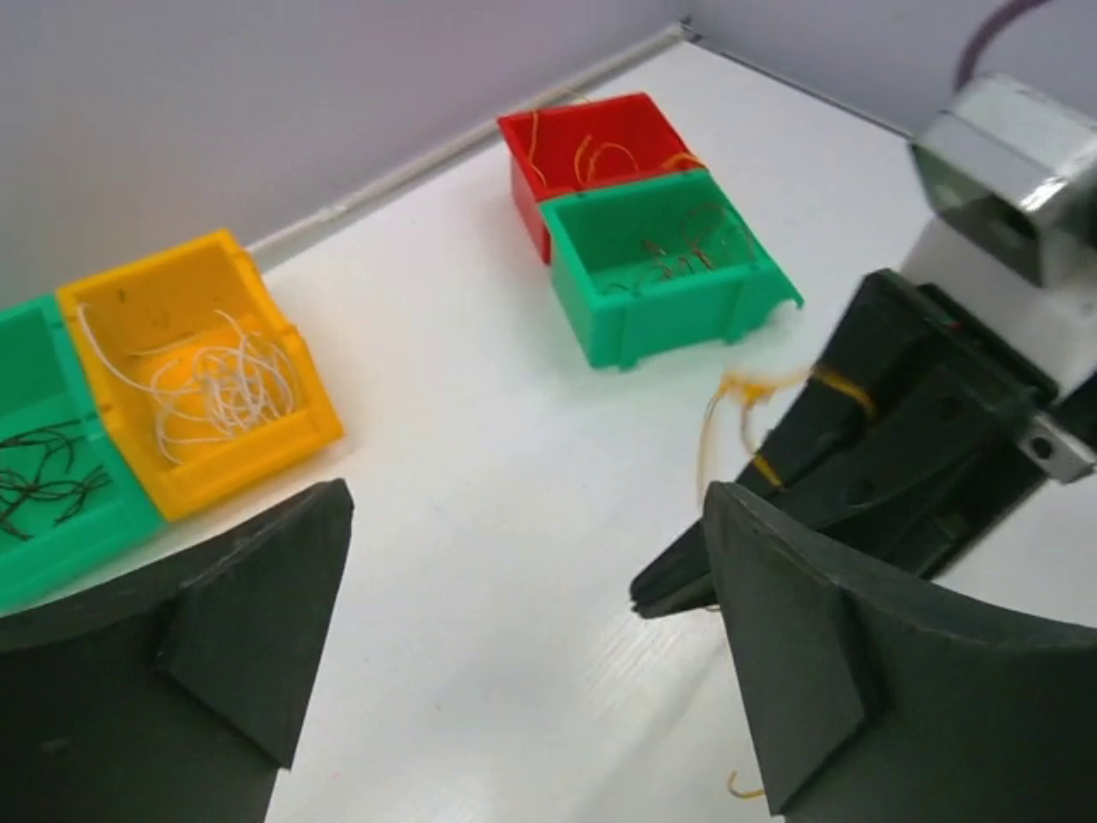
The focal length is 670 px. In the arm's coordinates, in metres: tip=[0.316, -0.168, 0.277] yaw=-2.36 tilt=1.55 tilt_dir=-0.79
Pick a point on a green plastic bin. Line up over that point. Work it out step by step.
Green plastic bin: at (641, 292)
Going straight down, the gripper lands at: (549, 753)
Gap right in the image ≈ 0.065 m
Gap up in the image ≈ 0.268 m
Image right, in the arm's axes = (cos(yaw), sin(yaw)) = (cos(-2.36), sin(-2.36)) = (-0.710, -0.704)
Image up, in the arm's axes = (-sin(yaw), cos(yaw)) = (0.704, -0.710)
Move = gap right · image right + gap up · image up = 0.065 · (-0.710, -0.704) + 0.268 · (0.704, -0.710) = (0.143, -0.236) m
New position = tip + move = (0.316, -0.168) + (0.143, -0.236) = (0.459, -0.404) m
Distance to move = √(0.143² + (-0.236)²) = 0.276 m
Already lined up (within 0.02 m)? 0.276 ≥ 0.02, so no
